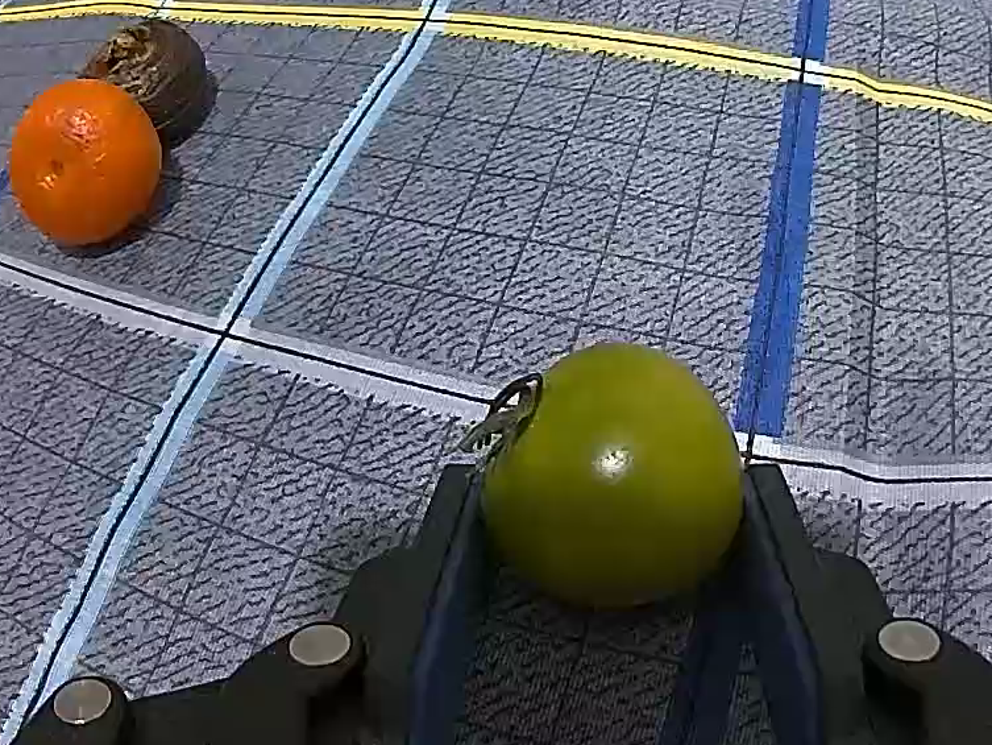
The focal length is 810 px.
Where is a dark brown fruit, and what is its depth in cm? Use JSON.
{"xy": [148, 57], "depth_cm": 17.6}
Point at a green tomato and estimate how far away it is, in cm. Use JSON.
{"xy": [615, 492], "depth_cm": 9.7}
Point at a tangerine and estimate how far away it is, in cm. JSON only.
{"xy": [82, 165], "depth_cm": 14.7}
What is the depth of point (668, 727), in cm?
10.3
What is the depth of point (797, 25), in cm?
21.3
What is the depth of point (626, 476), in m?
0.10
